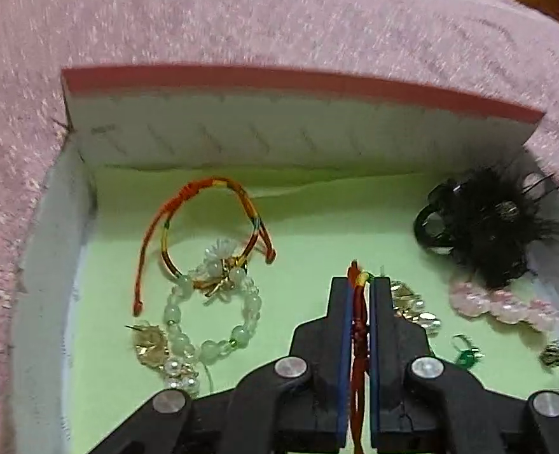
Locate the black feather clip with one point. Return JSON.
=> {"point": [492, 227]}
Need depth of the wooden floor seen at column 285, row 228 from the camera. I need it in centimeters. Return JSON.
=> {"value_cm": null}
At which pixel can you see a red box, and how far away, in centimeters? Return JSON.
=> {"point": [296, 82], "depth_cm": 17.3}
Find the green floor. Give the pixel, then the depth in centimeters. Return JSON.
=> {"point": [301, 234], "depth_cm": 21.4}
